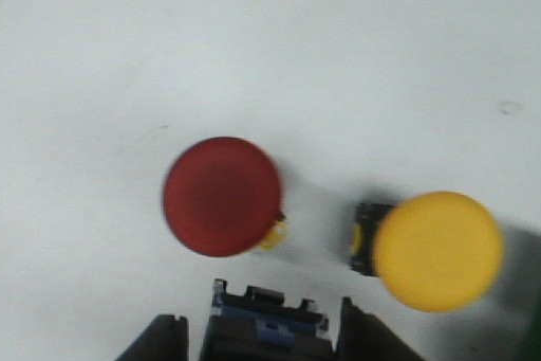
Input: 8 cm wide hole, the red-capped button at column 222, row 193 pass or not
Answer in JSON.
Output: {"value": true}
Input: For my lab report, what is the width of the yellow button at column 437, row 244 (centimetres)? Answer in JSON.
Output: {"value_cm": 3.8}
